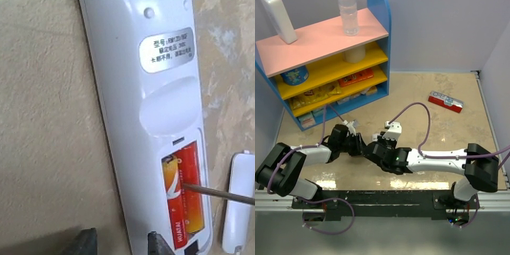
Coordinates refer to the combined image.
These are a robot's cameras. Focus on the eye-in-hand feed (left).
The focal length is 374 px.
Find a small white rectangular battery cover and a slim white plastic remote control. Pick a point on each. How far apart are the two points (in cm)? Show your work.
Small white rectangular battery cover: pixel (240, 226), depth: about 22.7 cm
Slim white plastic remote control: pixel (136, 73), depth: about 12.6 cm
Gap in the image plane: about 9.0 cm
Depth gap = 22.7 - 12.6 = 10.1 cm
Total distance = sqrt(gap in the image plane^2 + depth gap^2) = sqrt(9.0^2 + 10.1^2) = 13.5 cm
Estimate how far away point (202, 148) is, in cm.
16.2
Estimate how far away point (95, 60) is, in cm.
13.2
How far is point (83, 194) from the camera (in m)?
0.146
